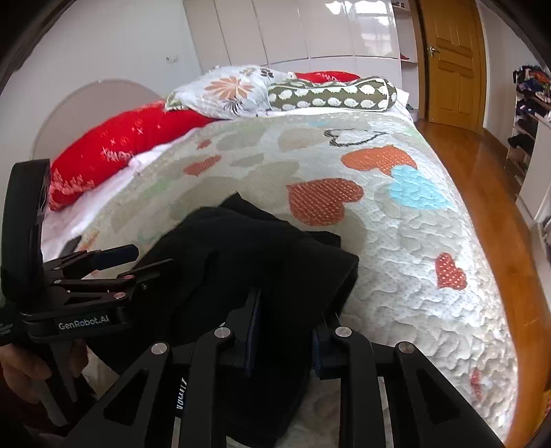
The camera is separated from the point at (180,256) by 6.3 in.
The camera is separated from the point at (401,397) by 1.8 in.
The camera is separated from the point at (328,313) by 3.8 in.
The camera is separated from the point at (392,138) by 13.0 in.
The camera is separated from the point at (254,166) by 13.7 in.
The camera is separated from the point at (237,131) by 20.0 in.
